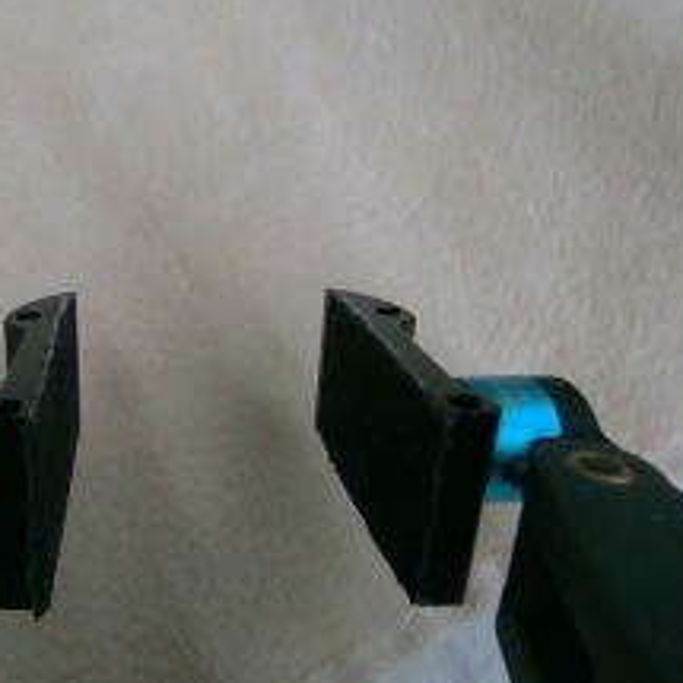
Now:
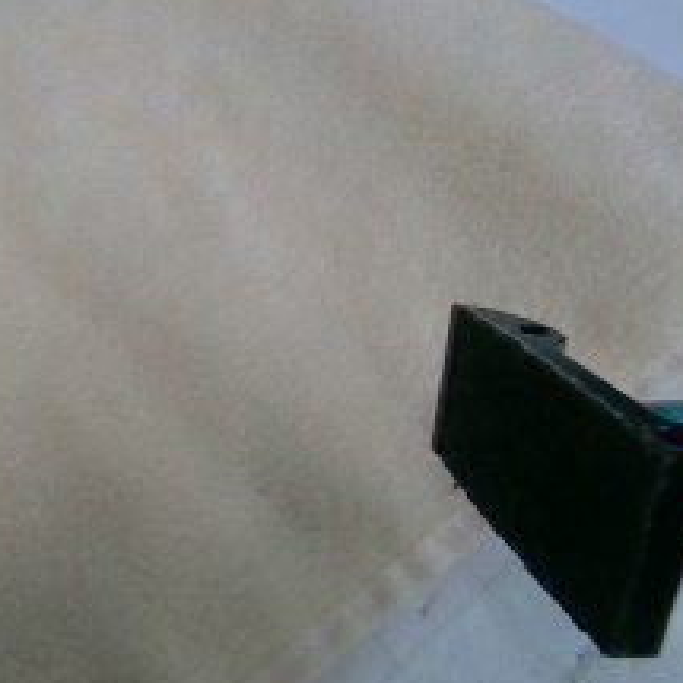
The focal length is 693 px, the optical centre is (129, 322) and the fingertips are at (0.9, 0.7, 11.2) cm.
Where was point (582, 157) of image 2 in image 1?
out of view
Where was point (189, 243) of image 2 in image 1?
[261, 159]
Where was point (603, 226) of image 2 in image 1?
out of view
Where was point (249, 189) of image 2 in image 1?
[337, 101]
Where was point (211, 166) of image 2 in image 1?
[292, 71]
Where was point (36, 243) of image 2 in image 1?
[81, 145]
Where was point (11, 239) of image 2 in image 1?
[50, 139]
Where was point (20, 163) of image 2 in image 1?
[66, 51]
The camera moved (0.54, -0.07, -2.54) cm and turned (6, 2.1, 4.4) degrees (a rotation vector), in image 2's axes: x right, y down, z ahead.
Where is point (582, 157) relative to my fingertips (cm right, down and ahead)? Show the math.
Same point in image 1: out of view, so can't triangulate
Depth by eye ≈ 19.0 cm
Right of the camera ≈ 12.6 cm
Down from the camera ≈ -4.6 cm
From the fingertips = (right, down, depth) − fingertips = (12.6, -4.6, 19.0) − (0.9, 0.7, 11.2) = (11.7, -5.3, 7.8) cm
Between the fingers? no
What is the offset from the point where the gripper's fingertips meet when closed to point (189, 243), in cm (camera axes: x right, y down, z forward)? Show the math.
Same point in image 1: (261, 159)
Lens distortion: small
Without the rotation = (261, 159) rotated by (-6, -2.1, -4.4) degrees = (223, 226)
Shift in x = 223 − 189 = 34 px
Pixels from centre = 223 − 129 = 94 px
Depth = (focal length × move right − pixels from centre × move ahead) ÷ shift = (693 × 0.54 − 94 × (-2.54)) ÷ 34 = (374.22 − (-238.76)) ÷ 34 = 612.98 ÷ 34 = 18.0 cm
Right of the camera = (x − centre x) × depth ÷ focal length = (189 − 129) × 18.0 ÷ 693 = 1.6 cm
Down from the camera = (y − centre y) × depth ÷ focal length = (243 − 322) × 18.0 ÷ 693 = -2.1 cm
From the fingertips = (right, down, depth) − fingertips = (1.6, -2.1, 18.0) − (0.9, 0.7, 11.2) = (0.7, -2.8, 6.8) cm
Between the fingers? no
